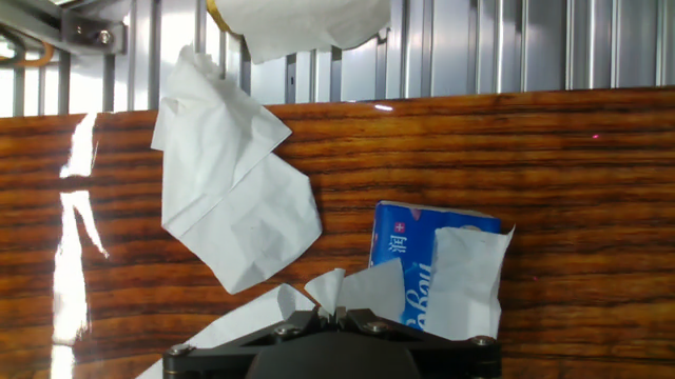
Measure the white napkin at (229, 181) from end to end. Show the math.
Actual size: about 17.3 cm
Endpoints: (159, 111), (301, 253)
Size in the image = sqrt((301 - 159)^2 + (253 - 111)^2) = 201 px
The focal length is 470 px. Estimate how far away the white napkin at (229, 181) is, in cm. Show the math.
Depth = focal length * actual size / size in the image = 470 * 17.3 / 201 = 40.5 cm
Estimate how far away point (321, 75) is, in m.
0.416
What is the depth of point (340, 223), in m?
0.414
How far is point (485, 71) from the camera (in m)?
0.414
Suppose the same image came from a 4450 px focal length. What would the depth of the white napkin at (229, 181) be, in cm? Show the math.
Depth = focal length * actual size / size in the image = 4450 * 17.3 / 201 = 383.0 cm
